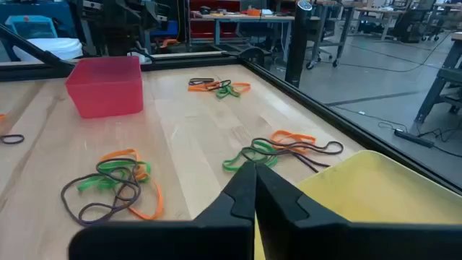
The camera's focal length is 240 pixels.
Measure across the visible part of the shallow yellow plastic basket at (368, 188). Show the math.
Real span ≈ 13.7 cm
Edge pixels: (297, 185), (445, 188)
Apparent span = √((445 − 297)² + (188 − 185)²) = 148 px
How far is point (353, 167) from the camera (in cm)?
25.4
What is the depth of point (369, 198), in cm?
27.8
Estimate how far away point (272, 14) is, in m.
4.197
